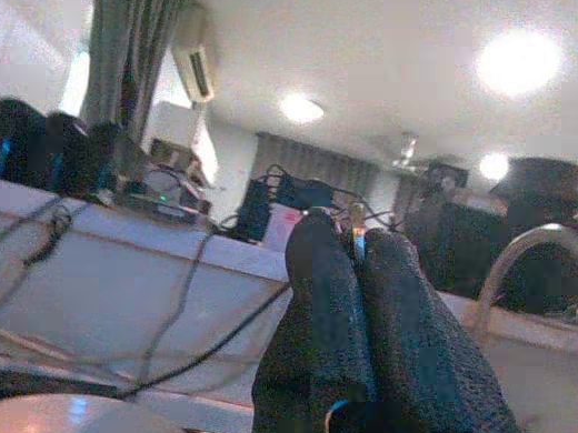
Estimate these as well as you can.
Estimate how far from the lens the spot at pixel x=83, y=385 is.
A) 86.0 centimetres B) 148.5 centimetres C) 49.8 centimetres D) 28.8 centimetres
C
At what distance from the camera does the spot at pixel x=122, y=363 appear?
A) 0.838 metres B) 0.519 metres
B
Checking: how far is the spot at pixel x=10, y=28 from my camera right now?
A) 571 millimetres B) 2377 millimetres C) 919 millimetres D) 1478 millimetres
C
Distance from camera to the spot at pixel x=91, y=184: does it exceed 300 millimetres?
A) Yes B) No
A
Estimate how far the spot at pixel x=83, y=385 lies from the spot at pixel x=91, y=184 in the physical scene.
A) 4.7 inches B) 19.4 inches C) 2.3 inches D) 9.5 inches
D
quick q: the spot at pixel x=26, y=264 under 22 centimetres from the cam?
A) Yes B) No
B
